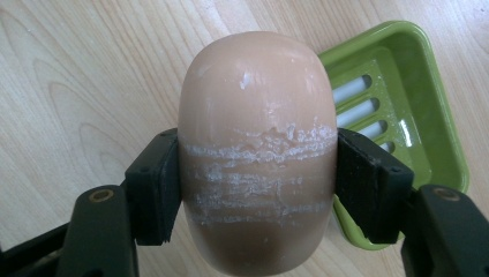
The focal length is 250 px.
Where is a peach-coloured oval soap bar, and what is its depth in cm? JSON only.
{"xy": [257, 119], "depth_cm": 7.4}
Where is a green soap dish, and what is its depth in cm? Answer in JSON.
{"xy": [385, 54], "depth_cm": 16.9}
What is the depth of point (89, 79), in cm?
15.4
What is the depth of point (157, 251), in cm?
17.3
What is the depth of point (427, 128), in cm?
17.4
